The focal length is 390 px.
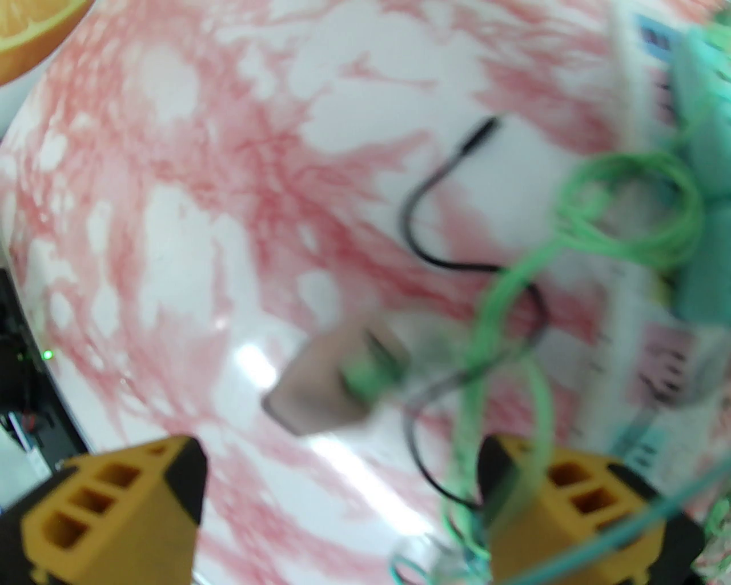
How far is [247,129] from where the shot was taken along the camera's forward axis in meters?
0.19

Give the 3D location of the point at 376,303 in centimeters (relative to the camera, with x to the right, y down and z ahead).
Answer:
(1.5, 1.2, 16.8)

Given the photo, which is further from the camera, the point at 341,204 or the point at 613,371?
the point at 341,204

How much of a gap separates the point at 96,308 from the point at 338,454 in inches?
6.77

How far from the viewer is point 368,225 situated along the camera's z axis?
0.17 metres

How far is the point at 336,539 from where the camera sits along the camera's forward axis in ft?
0.54

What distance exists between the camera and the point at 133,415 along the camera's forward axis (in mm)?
195

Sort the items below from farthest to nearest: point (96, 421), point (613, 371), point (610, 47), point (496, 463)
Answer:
1. point (96, 421)
2. point (610, 47)
3. point (613, 371)
4. point (496, 463)

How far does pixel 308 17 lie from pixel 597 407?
246 mm

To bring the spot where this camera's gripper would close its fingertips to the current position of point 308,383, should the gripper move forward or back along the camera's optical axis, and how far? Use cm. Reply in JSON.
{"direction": "forward", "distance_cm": 3.0}

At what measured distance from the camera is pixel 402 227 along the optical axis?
0.17 metres

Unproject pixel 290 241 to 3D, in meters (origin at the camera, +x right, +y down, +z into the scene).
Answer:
(-0.024, -0.017, 0.178)

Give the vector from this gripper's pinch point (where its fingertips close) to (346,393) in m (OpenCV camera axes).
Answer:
(-0.001, -0.012, 0.028)

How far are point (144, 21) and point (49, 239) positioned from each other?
18.8 cm

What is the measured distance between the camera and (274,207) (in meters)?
0.18

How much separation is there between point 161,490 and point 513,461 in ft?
0.26

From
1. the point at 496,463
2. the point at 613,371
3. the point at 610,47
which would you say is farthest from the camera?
the point at 610,47

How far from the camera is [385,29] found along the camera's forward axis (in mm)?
174

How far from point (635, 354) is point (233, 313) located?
0.18m

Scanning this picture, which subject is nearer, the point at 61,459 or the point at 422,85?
the point at 422,85

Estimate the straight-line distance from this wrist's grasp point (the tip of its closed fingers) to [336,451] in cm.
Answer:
8.5

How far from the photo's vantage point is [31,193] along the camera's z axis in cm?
23.5

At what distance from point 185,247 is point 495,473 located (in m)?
0.18

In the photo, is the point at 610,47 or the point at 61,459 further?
the point at 61,459

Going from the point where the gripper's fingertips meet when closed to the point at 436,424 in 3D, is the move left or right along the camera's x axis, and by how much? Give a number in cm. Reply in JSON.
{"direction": "right", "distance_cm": 4.0}

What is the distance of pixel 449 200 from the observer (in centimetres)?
16.3

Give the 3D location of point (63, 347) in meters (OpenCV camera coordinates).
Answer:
(-0.201, 0.051, 0.212)
